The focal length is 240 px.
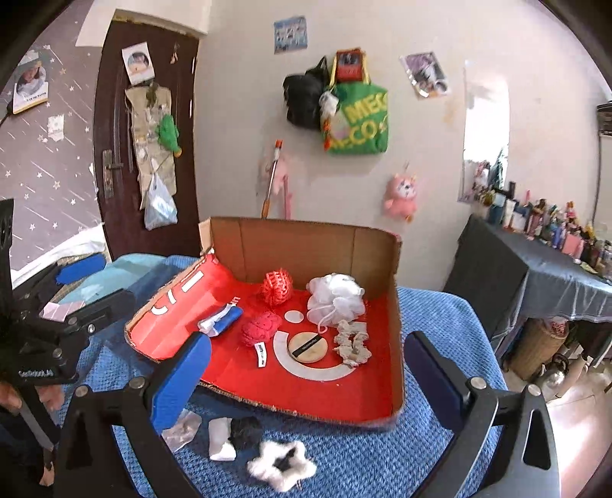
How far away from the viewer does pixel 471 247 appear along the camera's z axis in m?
1.00

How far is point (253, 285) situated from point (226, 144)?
126.2cm

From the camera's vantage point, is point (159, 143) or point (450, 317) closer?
point (450, 317)

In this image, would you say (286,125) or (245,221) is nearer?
(245,221)

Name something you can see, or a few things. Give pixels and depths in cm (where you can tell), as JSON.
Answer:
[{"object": "white mesh pouf", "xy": [335, 297]}, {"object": "cardboard box", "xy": [379, 264], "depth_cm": 38.3}, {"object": "dark door", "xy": [126, 126]}]

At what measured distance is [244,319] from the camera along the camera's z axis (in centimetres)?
36.6

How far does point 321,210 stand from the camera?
1.34 meters

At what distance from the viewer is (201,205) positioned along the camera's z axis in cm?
158.6

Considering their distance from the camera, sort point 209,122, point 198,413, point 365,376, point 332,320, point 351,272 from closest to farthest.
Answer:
point 198,413
point 365,376
point 332,320
point 351,272
point 209,122

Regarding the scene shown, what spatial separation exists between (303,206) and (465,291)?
1.03 metres

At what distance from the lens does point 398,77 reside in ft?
2.83

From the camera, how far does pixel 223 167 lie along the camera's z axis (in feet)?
4.58

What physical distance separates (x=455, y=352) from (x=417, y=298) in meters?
0.15

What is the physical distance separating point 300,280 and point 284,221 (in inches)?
4.52

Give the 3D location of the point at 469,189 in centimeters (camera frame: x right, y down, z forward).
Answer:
(89.8, -42.6, 101.9)

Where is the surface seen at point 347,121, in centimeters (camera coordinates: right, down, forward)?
(19.1, -67.4, 93.5)

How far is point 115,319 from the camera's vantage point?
108 millimetres

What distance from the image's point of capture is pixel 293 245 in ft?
1.34
